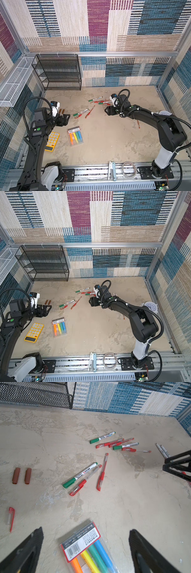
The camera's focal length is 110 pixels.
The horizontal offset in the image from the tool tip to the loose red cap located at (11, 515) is 0.172 m to the left.
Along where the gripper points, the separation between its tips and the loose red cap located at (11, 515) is 0.123 m.
